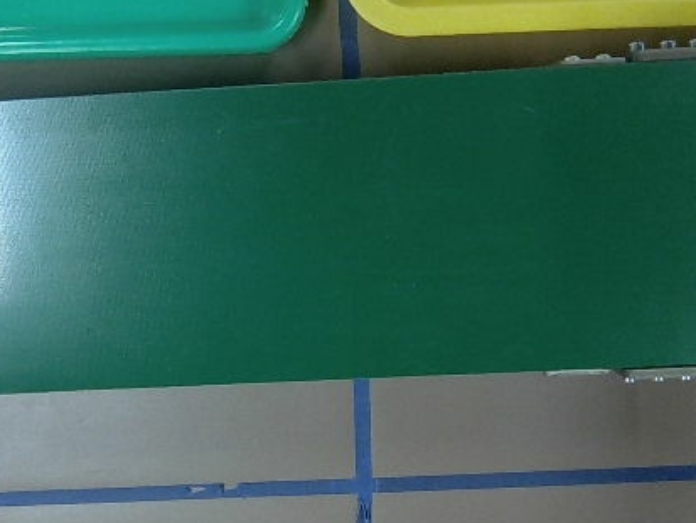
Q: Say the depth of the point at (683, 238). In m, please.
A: 0.401
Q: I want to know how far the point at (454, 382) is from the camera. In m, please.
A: 0.477
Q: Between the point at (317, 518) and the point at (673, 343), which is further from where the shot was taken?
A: point at (317, 518)
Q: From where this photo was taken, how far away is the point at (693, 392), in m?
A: 0.484
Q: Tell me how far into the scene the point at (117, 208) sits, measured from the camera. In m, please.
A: 0.387
